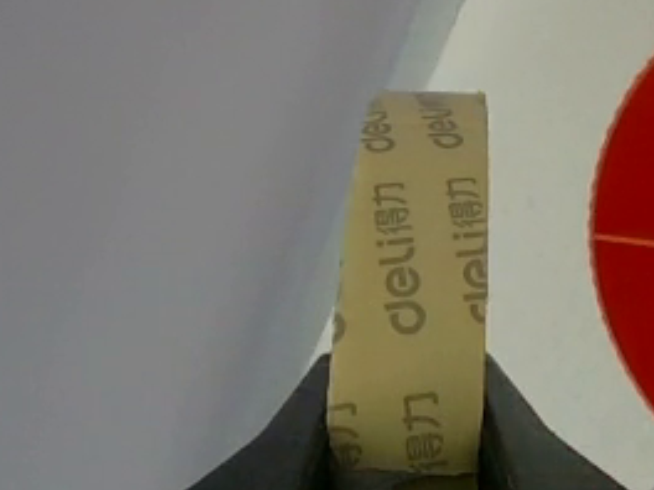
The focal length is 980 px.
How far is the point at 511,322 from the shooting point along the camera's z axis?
42.6cm

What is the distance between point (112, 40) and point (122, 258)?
0.110 meters

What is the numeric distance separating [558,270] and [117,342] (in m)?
0.204

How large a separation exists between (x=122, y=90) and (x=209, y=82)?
0.040 m

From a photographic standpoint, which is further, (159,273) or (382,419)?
(159,273)

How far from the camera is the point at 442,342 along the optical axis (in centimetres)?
11.5

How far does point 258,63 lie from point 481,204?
29.0 centimetres

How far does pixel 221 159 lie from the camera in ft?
1.399

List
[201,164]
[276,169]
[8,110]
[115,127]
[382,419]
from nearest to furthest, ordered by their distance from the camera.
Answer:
1. [382,419]
2. [8,110]
3. [115,127]
4. [201,164]
5. [276,169]

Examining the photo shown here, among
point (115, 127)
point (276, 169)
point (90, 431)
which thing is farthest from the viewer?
point (90, 431)

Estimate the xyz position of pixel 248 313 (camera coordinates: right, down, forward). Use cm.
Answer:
(-4.0, 3.6, 51.9)

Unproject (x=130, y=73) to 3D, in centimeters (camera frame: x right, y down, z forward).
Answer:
(-7.1, -6.2, 36.1)

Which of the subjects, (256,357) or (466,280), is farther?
(256,357)

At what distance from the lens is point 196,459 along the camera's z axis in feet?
1.907

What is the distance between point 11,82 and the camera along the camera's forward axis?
0.329 m

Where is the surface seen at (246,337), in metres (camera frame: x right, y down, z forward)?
(-0.043, 0.050, 0.534)

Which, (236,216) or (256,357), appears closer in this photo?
(236,216)

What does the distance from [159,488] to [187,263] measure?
0.180m

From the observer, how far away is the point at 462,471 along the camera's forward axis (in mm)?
112

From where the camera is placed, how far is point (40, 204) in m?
0.372

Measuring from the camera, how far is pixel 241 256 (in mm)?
481

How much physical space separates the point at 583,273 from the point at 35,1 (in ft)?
0.752

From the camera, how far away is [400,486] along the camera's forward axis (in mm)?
113
